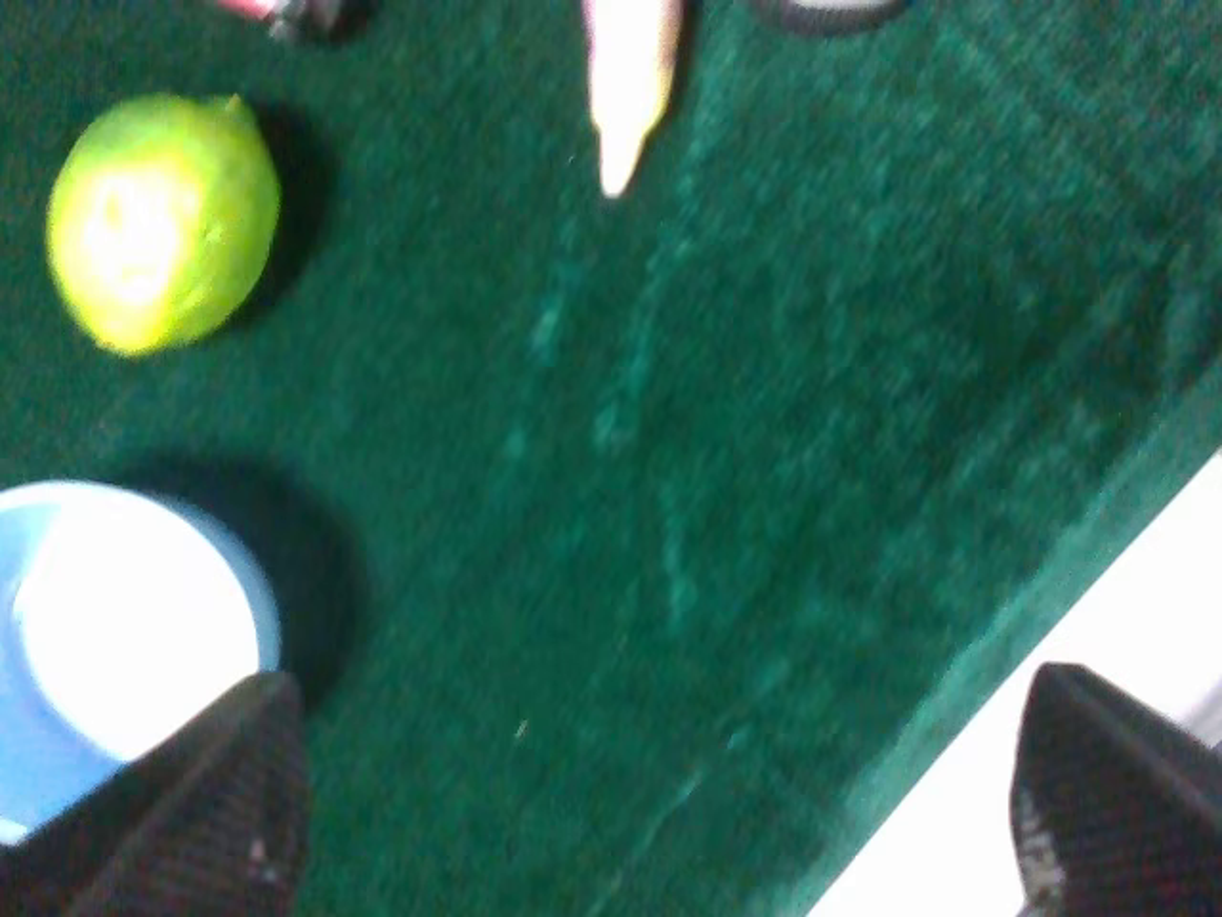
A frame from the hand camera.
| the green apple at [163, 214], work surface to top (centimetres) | 5.4 |
